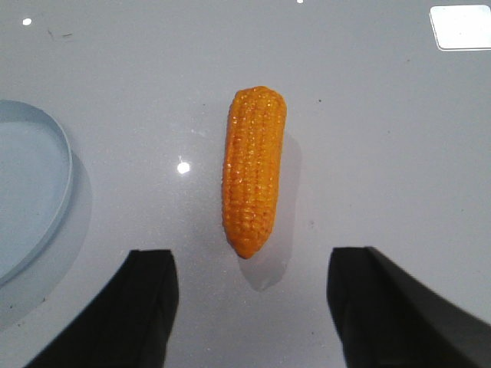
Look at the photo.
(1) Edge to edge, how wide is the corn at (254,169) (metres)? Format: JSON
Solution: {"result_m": 0.042}
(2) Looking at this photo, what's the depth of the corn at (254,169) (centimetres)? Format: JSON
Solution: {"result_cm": 26.4}
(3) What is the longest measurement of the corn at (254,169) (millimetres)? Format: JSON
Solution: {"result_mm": 134}
